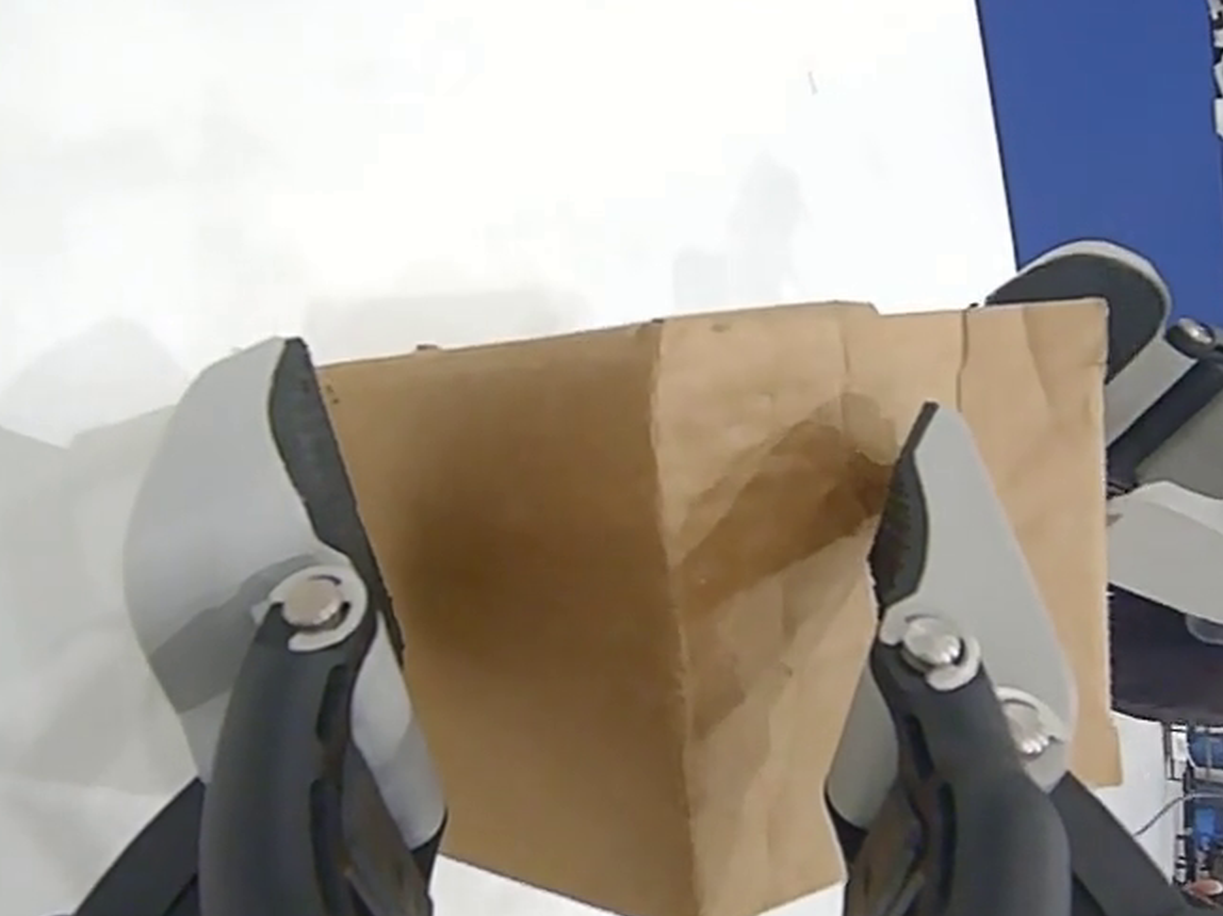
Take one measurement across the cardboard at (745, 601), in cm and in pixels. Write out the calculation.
Actual size ≈ 8.1 cm
Opposite edges: (707, 315), (786, 903)
Size in pixels = sqrt((786 - 707)^2 + (903 - 315)^2) = 593 px
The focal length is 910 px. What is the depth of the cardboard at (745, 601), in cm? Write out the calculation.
Depth = focal length * actual size / size in pixels = 910 * 8.1 / 593 = 12.4 cm
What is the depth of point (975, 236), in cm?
54.3
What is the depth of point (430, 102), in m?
0.190
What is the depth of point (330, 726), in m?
0.078
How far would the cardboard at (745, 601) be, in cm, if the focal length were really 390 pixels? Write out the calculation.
Depth = focal length * actual size / size in pixels = 390 * 8.1 / 593 = 5.3 cm
